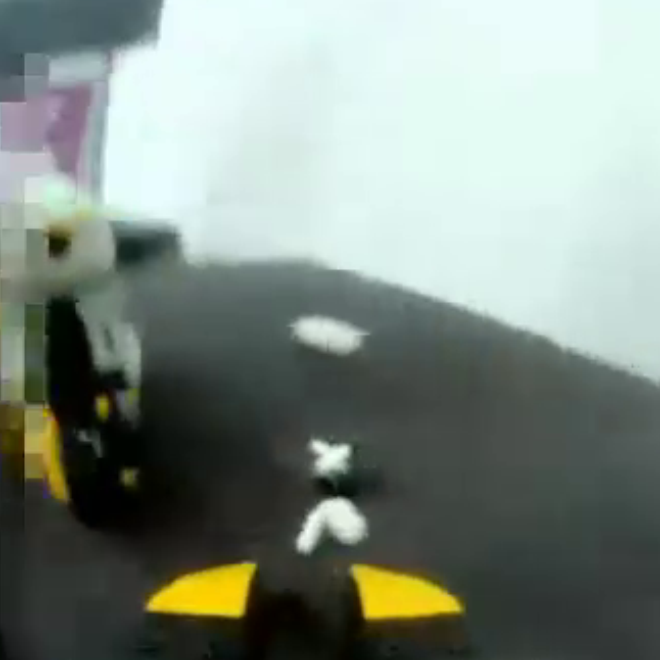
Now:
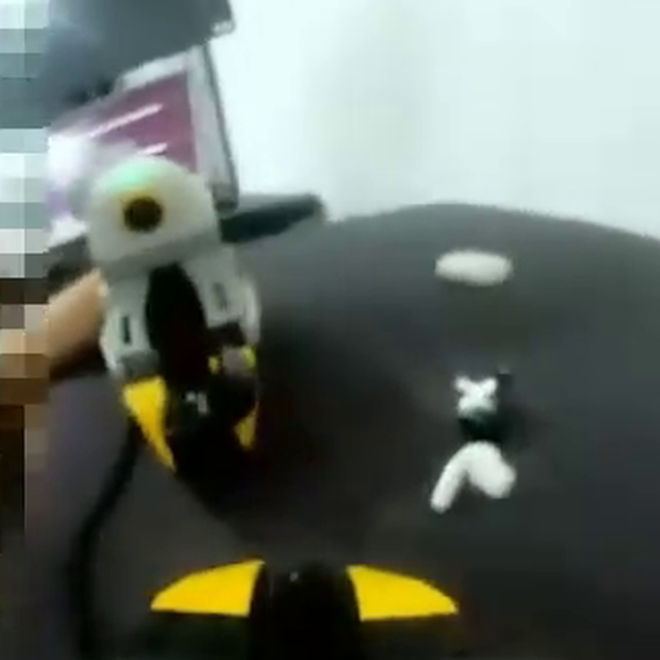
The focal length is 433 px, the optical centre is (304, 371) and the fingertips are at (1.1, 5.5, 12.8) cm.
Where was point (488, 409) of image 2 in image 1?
[343, 471]
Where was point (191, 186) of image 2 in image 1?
[97, 222]
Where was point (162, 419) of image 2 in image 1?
[59, 455]
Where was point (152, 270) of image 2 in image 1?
[49, 299]
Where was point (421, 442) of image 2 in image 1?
[285, 494]
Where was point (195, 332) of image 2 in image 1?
[83, 369]
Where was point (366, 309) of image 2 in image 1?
[228, 365]
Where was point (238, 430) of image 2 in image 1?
[124, 474]
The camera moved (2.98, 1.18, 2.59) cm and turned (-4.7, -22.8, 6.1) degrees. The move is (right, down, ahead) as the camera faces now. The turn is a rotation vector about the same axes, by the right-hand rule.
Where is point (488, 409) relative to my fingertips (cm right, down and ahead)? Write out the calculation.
Same point in image 1: (343, 471)
Lens distortion: too large to triangulate
Depth by eye ~ 17.1 cm
Right of the camera ~ 7.8 cm
Down from the camera ~ 1.6 cm
From the fingertips = (right, down, depth) - fingertips = (7.8, 1.6, 17.1) - (1.1, 5.5, 12.8) = (6.7, -3.9, 4.3) cm
Is that point where the fingertips would close? no
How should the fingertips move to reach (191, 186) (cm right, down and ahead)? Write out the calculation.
Same point in image 1: (97, 222)
Lens distortion: too large to triangulate
Depth by eye ~ 22.0 cm
Right of the camera ~ -6.3 cm
Down from the camera ~ -10.3 cm
From the fingertips = (right, down, depth) - fingertips = (-6.3, -10.3, 22.0) - (1.1, 5.5, 12.8) = (-7.4, -15.8, 9.2) cm
Is that point where the fingertips would close? no
